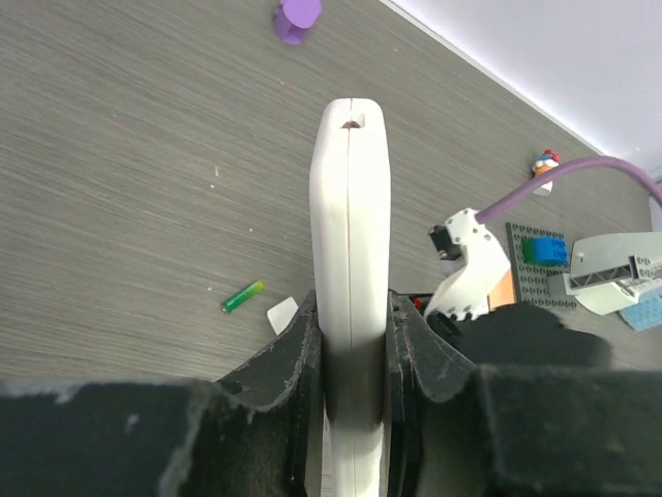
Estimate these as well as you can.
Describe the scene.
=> A black gripper holds a long white object upright above a grey, wood-grained surface. Small items lie around it, including a purple object, a little green cylinder and a studded grey plate with toy bricks. A purple cable curves in from the right.
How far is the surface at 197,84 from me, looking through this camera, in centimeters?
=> 47.4
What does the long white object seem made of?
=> Smooth, hard plastic
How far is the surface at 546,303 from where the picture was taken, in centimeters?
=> 63.3
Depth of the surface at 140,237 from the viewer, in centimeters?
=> 40.6
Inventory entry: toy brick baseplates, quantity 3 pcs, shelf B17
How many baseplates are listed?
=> The entry lists 3 pcs of toy brick baseplates.
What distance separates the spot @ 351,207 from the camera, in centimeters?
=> 8.7
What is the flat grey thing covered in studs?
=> A toy brick baseplate
